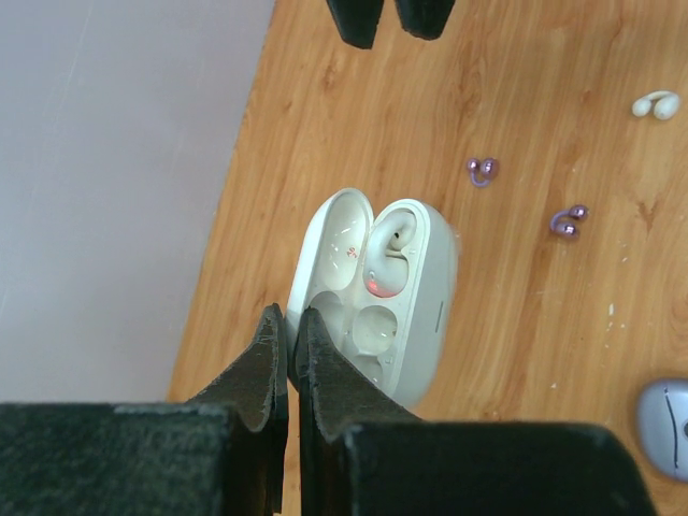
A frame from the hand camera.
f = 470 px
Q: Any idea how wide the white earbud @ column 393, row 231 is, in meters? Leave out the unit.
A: 0.012
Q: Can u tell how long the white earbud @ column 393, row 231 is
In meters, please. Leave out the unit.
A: 0.027
